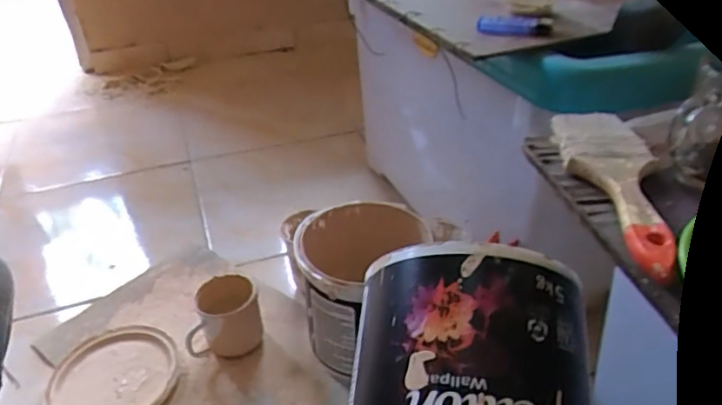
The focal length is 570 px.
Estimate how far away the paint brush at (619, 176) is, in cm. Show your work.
Edge pixels: (551, 118), (672, 277)
Actual size across the line of sight ≈ 14.5 cm
Size in the image = √((672 − 551)² + (277 − 118)²) = 200 px
Depth = focal length × actual size ÷ size in the image = 570 × 14.5 ÷ 200 = 41.3 cm
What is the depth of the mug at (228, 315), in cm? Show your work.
Edge pixels: (225, 273), (225, 358)
Actual size across the line of sight ≈ 12.3 cm
Size in the image = 358 − 273 = 85 px
Depth = focal length × actual size ÷ size in the image = 570 × 12.3 ÷ 85 = 82.5 cm
